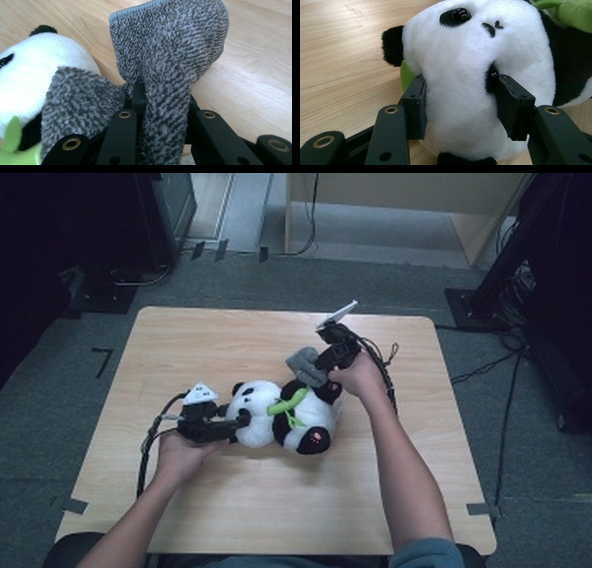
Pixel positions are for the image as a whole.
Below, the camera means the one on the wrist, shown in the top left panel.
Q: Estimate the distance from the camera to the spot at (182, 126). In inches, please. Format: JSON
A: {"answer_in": 2.7}
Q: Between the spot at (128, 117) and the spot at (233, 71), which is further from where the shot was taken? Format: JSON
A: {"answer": "spot at (233, 71)"}
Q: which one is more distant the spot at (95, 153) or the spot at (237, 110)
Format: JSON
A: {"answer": "spot at (237, 110)"}
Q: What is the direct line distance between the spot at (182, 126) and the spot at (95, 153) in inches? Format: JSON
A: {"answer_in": 1.6}
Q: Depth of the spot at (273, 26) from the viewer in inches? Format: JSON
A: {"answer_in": 5.7}
